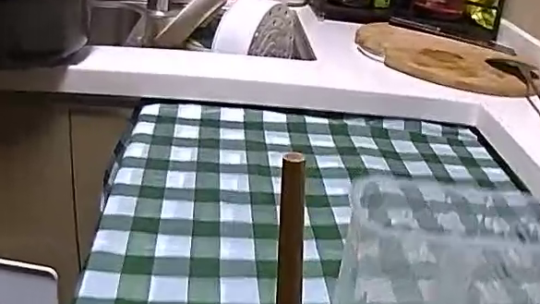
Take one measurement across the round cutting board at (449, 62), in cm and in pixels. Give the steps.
True size ≈ 27.1 cm
Edges: (356, 42), (509, 75)
Size in pixels = √((509 − 356)² + (75 − 42)²) = 157 px
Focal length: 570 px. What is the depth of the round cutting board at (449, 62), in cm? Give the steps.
Depth = focal length × true size / size in pixels = 570 × 27.1 / 157 = 98.4 cm
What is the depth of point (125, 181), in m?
0.588
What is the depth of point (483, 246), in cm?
29.6
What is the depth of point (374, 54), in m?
0.939
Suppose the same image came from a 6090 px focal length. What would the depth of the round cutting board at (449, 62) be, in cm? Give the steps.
Depth = focal length × true size / size in pixels = 6090 × 27.1 / 157 = 1051.2 cm
